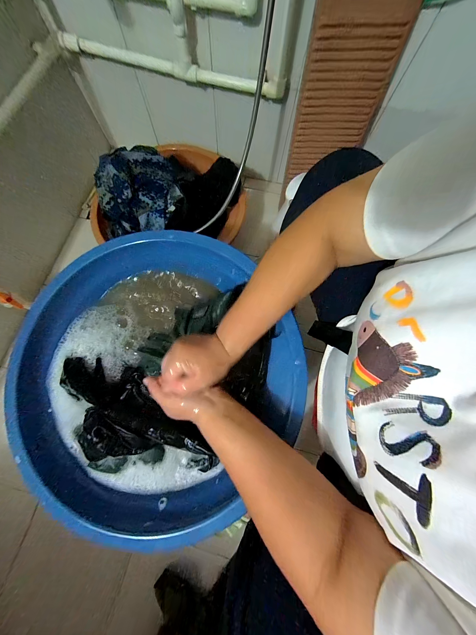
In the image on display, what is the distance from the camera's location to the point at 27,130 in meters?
0.78

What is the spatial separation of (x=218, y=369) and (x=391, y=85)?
819mm

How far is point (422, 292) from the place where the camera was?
0.565 ft

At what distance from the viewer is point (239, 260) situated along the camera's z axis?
386 millimetres

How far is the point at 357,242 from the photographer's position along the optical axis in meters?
0.24

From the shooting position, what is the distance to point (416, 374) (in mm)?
173

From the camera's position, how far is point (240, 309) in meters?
0.31

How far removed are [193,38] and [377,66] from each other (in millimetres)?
477

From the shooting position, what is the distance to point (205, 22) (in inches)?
21.61

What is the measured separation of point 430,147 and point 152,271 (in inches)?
16.98

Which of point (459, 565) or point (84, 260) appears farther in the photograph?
point (84, 260)

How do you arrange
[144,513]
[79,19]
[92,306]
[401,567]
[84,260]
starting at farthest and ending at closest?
1. [79,19]
2. [92,306]
3. [84,260]
4. [144,513]
5. [401,567]

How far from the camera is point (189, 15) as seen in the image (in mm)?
541

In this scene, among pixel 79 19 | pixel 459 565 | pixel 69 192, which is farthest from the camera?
pixel 69 192

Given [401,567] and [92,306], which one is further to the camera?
[92,306]

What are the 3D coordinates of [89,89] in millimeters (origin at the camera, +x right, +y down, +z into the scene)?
(-528, -808, 781)

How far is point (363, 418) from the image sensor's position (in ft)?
0.65

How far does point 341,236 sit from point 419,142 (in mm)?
91

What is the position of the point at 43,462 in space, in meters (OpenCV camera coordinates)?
(-0.315, 0.235, 0.358)

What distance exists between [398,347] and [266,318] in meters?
0.15

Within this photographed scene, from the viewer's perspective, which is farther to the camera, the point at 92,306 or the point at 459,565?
the point at 92,306

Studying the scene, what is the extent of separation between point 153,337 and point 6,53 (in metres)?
0.97

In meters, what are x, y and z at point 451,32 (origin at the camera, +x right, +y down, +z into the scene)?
(0.457, -0.610, 0.471)
